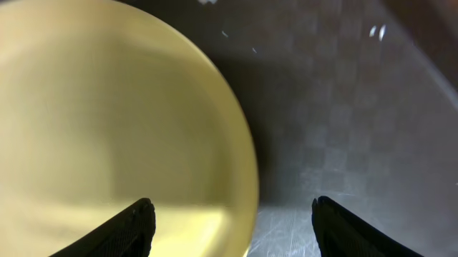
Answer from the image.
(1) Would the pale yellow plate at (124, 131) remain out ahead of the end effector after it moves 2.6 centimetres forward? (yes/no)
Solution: yes
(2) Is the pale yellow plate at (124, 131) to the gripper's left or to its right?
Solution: left
